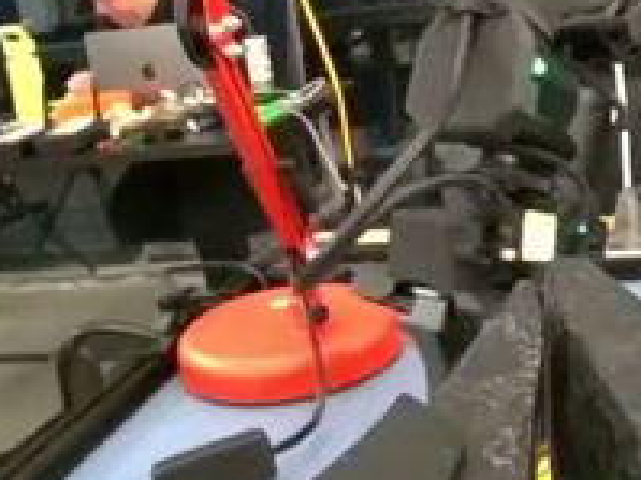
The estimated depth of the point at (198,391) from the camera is 27 in.
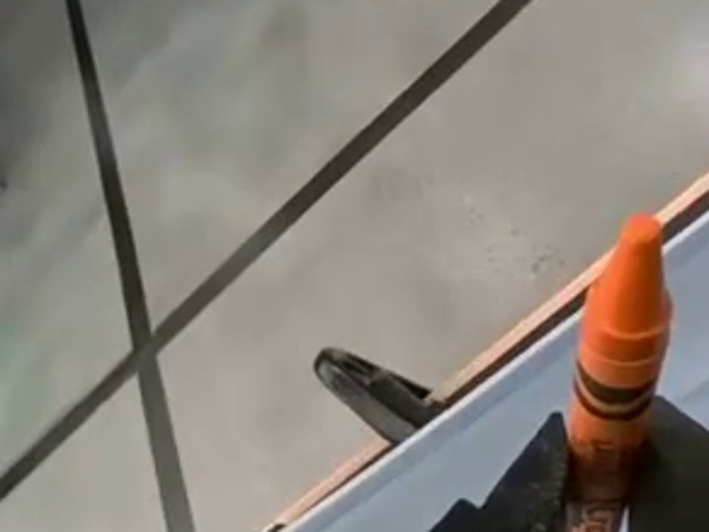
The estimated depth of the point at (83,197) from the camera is 98 in.
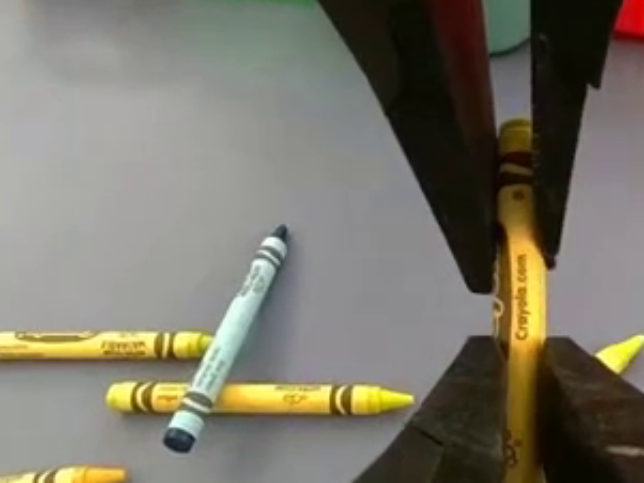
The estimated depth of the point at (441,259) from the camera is 9 in.
